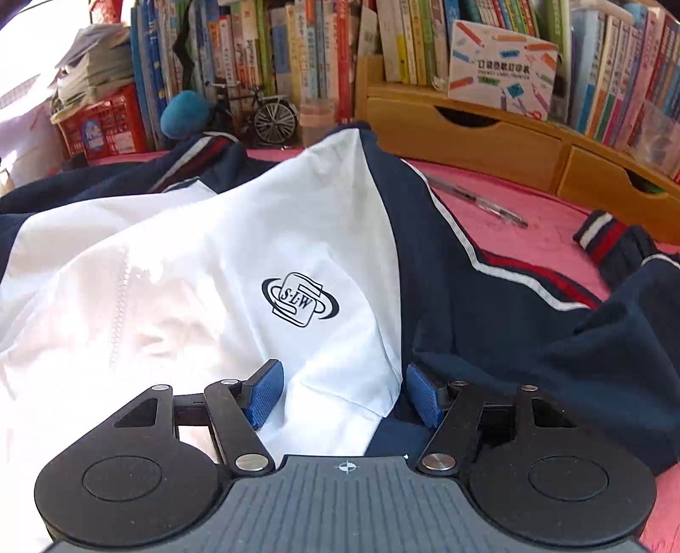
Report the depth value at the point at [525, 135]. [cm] around 28.0 cm
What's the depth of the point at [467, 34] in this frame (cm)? around 22.7 cm
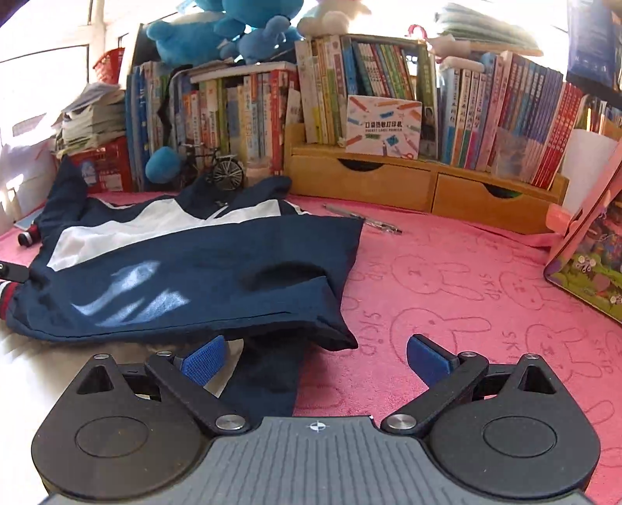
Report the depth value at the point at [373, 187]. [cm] around 45.5 cm
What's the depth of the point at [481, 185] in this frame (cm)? around 40.0 cm
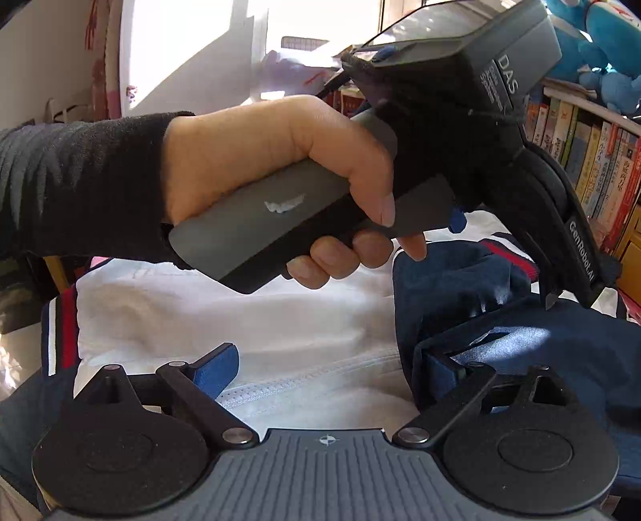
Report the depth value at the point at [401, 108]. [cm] around 10.3 cm
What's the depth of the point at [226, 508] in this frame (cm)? around 3.6 cm
